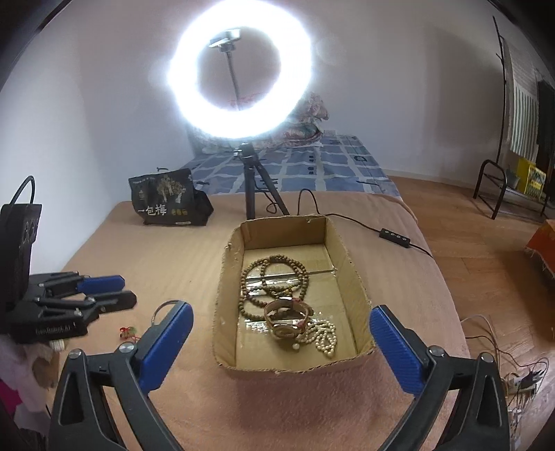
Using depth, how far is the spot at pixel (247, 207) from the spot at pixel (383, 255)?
28.0 cm

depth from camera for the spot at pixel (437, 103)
103.5 cm

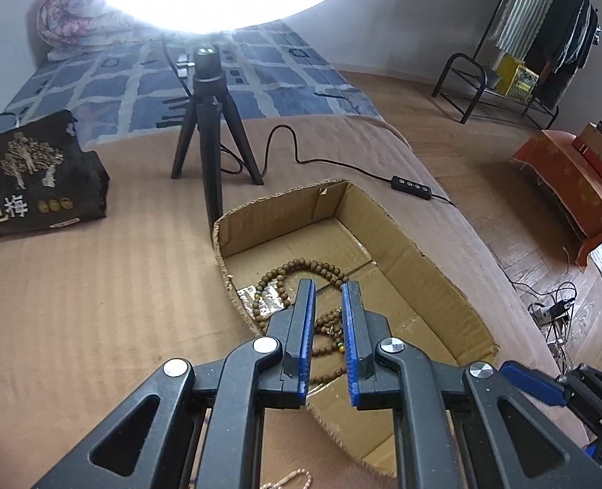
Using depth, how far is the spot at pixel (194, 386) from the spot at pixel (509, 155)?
189.0 cm

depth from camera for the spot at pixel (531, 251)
89.3 cm

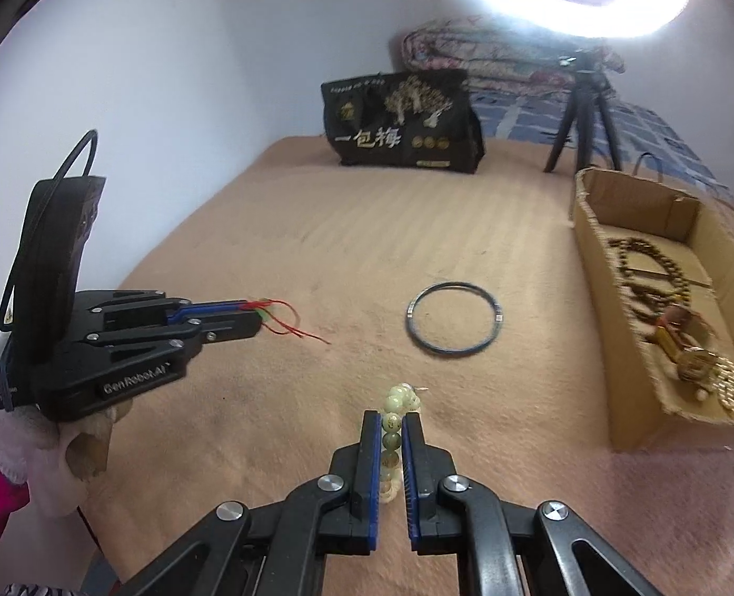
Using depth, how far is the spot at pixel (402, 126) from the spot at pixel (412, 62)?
77.4 cm

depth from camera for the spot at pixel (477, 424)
17.1 cm

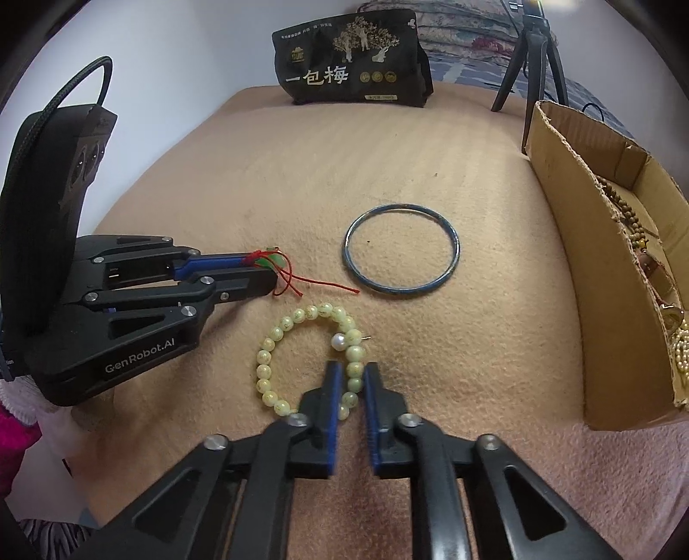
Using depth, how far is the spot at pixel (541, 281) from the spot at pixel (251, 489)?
16.5 cm

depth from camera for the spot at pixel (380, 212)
17.1 cm

